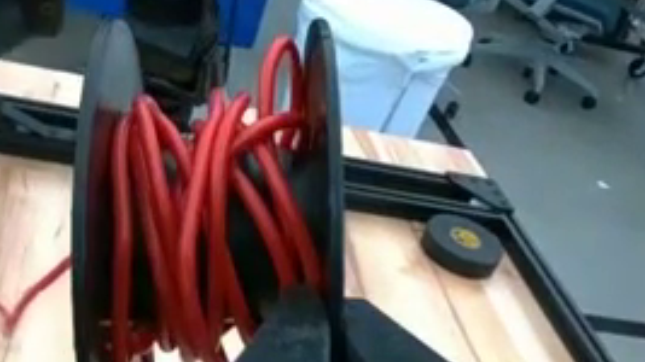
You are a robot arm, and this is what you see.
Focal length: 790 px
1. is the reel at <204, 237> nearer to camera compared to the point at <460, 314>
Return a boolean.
true
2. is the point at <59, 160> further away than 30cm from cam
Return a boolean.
true
